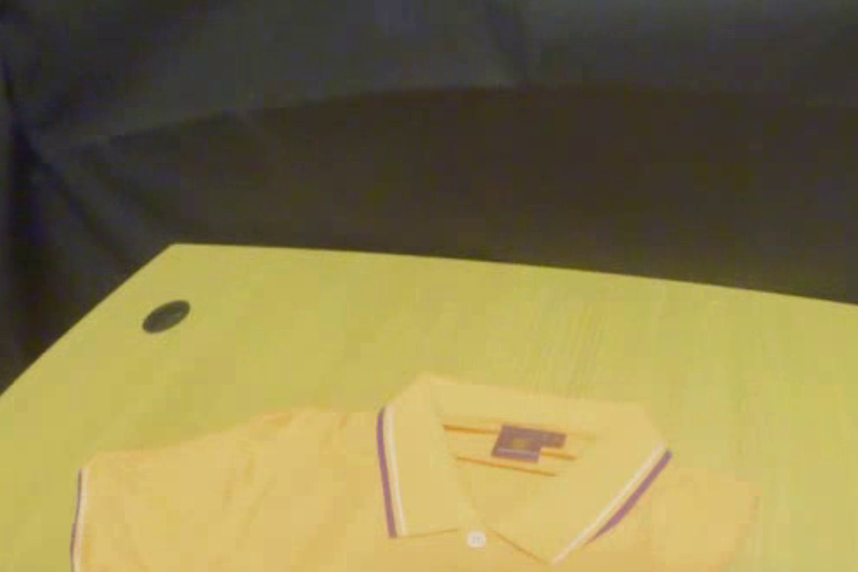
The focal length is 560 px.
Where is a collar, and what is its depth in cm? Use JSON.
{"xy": [590, 496], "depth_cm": 29.1}
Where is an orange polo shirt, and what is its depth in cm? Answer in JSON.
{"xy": [474, 493], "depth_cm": 30.3}
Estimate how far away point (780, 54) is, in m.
0.307
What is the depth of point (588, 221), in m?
0.459
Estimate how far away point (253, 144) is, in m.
0.517
